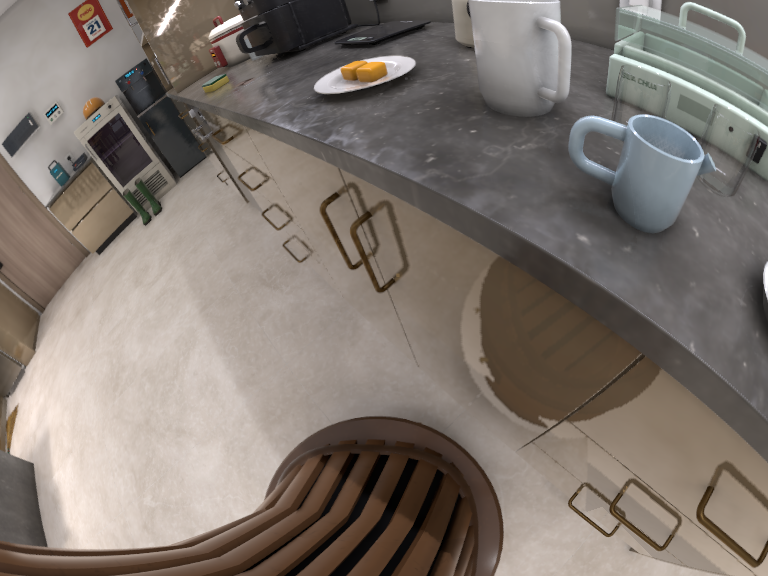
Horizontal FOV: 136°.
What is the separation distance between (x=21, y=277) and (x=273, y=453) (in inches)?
146.16

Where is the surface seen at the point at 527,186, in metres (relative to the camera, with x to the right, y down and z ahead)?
(0.116, -0.082, 0.235)

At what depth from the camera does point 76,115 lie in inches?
67.64

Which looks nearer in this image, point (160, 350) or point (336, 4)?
point (336, 4)

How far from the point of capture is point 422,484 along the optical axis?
0.540 metres

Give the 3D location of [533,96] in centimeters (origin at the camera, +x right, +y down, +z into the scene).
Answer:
(15.5, -19.8, 26.9)

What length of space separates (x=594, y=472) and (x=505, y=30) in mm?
639

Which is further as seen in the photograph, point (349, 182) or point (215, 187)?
point (215, 187)

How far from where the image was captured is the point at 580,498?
58.1 centimetres

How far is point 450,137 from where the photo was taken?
0.977ft

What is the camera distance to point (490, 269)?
0.976 feet

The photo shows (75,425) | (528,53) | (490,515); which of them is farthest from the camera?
(75,425)

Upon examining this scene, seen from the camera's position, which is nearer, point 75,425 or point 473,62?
point 473,62

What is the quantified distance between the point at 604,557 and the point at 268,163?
1448 millimetres

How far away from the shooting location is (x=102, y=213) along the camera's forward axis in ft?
7.110

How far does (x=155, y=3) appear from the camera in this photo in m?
0.793

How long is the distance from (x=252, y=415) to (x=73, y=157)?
312.9cm

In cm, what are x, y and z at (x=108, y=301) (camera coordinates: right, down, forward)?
(-210.2, 10.3, 184.2)

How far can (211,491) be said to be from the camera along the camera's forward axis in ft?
3.138

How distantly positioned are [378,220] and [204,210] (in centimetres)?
216.3

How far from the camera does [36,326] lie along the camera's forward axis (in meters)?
2.080

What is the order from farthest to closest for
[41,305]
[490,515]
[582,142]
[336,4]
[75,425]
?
[41,305], [75,425], [336,4], [490,515], [582,142]

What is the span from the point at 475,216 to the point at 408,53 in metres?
0.489
